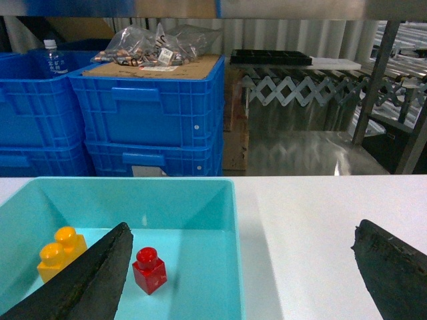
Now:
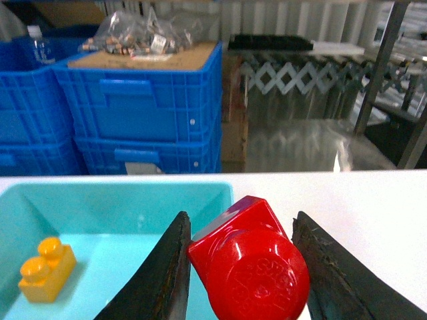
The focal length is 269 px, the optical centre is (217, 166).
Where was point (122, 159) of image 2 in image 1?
[129, 162]
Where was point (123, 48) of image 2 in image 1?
[132, 60]
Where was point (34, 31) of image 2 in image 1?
[50, 44]
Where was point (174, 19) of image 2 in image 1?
[180, 34]
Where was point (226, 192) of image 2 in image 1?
[228, 188]
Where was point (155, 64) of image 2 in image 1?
[163, 74]
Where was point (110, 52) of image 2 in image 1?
[120, 63]
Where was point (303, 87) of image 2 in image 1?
[303, 100]
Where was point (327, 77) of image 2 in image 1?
[325, 91]
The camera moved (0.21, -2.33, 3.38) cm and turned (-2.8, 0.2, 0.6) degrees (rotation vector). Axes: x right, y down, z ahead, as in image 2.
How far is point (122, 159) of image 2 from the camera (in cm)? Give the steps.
Match in image 1: (129, 162)
Lens distortion: small
With the camera's turn undone = (129, 162) rotated by (2.8, -0.2, -0.6) degrees = (128, 150)
Disparity in y = 150 − 159 = -9 px, too small to triangulate
Estimated depth ≈ 62.1 cm
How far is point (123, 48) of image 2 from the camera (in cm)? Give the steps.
Match in image 1: (132, 60)
Lens distortion: small
With the camera's turn undone = (132, 60) rotated by (2.8, -0.2, -0.6) degrees = (128, 45)
Disparity in x = 128 − 123 = 5 px, too small to triangulate
Estimated depth ≈ 69.7 cm
